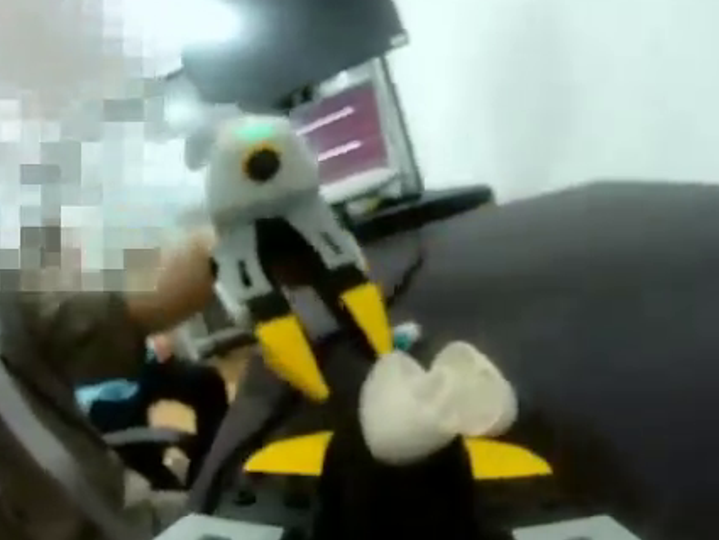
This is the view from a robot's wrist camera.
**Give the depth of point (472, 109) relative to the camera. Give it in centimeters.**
It's about 117.1 cm away.

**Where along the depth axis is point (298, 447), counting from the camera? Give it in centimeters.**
I'd say 9.5 cm.

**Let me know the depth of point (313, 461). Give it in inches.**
Looks like 3.4 in.

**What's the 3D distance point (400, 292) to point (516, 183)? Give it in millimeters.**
Straight line: 934 mm.

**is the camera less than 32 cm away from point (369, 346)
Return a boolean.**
true

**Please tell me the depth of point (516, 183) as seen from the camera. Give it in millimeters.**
It's 1085 mm away.

